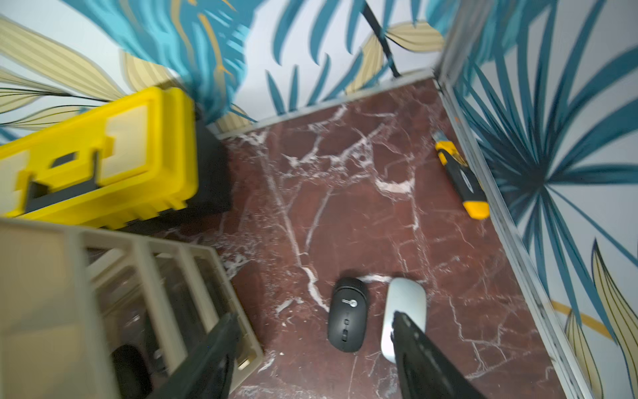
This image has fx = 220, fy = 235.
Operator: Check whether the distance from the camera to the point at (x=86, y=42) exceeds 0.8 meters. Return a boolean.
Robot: false
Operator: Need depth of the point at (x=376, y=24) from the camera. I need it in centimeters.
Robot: It's 37.6 centimeters away.
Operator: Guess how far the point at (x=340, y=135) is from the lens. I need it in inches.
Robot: Roughly 17.9 inches from the viewpoint.
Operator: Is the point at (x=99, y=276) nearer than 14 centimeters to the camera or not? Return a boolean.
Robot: false
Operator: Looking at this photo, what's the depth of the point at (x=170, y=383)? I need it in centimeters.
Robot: 6.1 centimeters from the camera.
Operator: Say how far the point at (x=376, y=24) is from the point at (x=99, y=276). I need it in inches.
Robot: The distance is about 19.4 inches.
